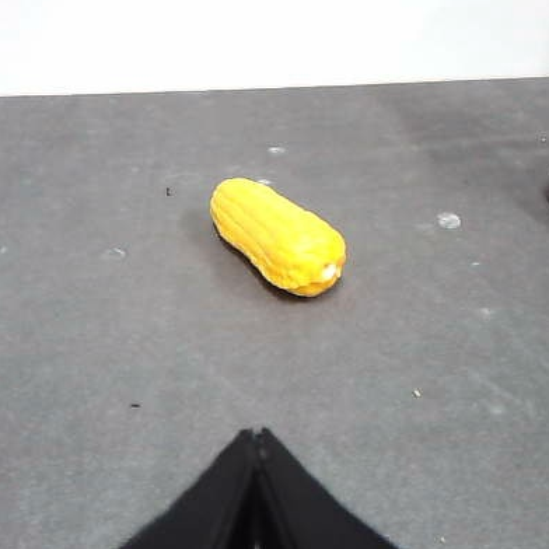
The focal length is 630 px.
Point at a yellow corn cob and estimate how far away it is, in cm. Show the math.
Pixel: (278, 237)
Opposite edges: (256, 268), (295, 203)
Size in pixels = sqrt((295 - 256)**2 + (268 - 203)**2) = 76 px
Real size ~ 4.6 cm
Depth = focal length * real size / size in pixels = 630 * 4.6 / 76 = 38.1 cm
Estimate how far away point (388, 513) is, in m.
0.25
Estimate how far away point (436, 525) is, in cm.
24.3
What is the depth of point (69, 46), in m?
0.69
